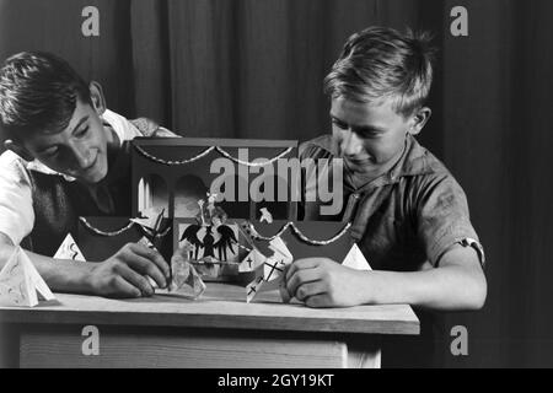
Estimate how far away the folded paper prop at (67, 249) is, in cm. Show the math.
Edge pixels: (53, 256), (84, 256)
Physical span ≈ 5.3 cm
Span in pixels = 84 − 53 = 31 px
Focal length ≈ 780 px
Distance = focal length × physical span / span in pixels = 780 × 5.3 / 31 = 133.4 cm
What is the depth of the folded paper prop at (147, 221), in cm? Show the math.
Edge pixels: (130, 218), (163, 218)
Physical span ≈ 5.6 cm
Span in pixels = 163 − 130 = 33 px
Distance = focal length × physical span / span in pixels = 780 × 5.6 / 33 = 132.4 cm
